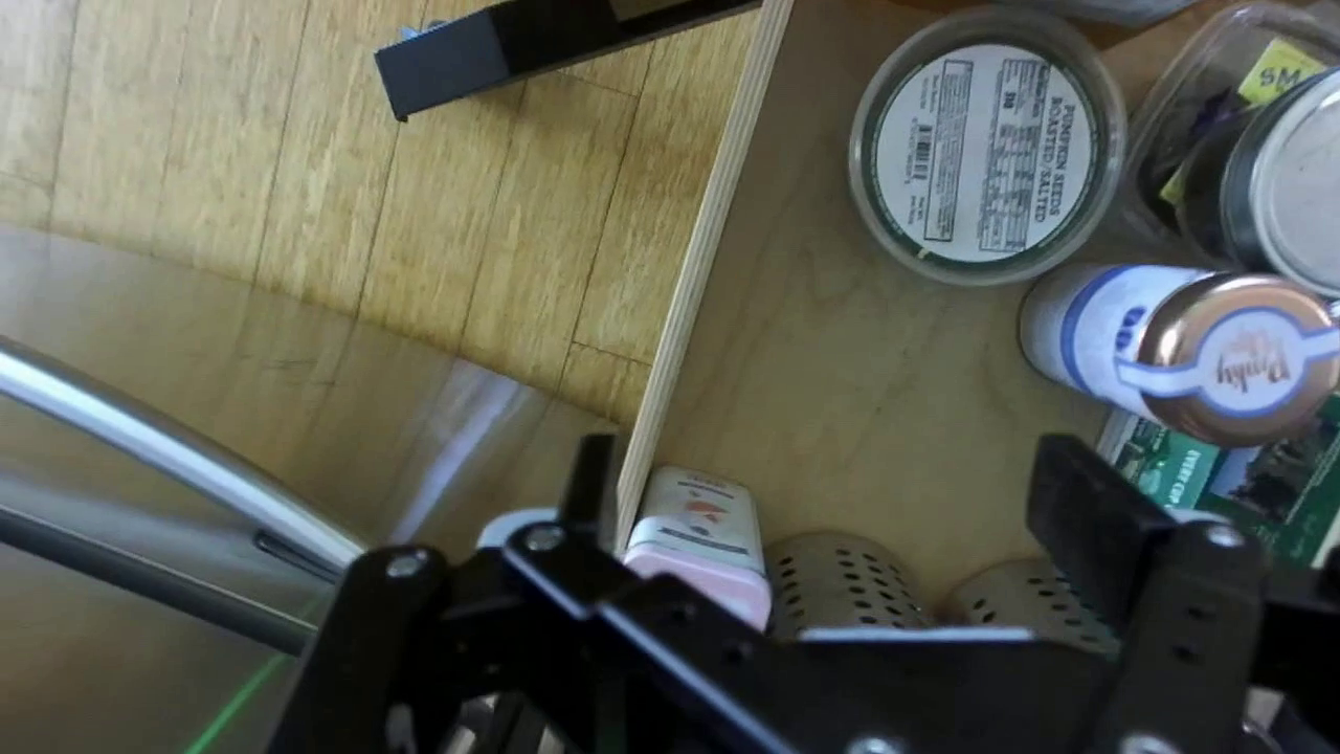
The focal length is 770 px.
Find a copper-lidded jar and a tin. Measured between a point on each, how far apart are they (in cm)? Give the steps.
Copper-lidded jar: at (1241, 356), depth: about 29.4 cm
Tin: at (987, 152), depth: about 34.4 cm
Gap across the image: about 12.0 cm
Depth gap = 34.4 - 29.4 = 5.0 cm
Total distance = sqrt(gap across the image^2 + depth gap^2) = sqrt(12.0^2 + 5.0^2) = 13.0 cm
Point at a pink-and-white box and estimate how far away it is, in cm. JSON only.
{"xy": [701, 539], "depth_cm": 34.4}
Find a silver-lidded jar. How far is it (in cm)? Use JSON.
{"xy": [1297, 183], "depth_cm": 28.4}
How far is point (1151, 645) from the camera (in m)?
0.09
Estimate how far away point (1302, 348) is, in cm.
29.1
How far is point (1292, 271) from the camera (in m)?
0.29
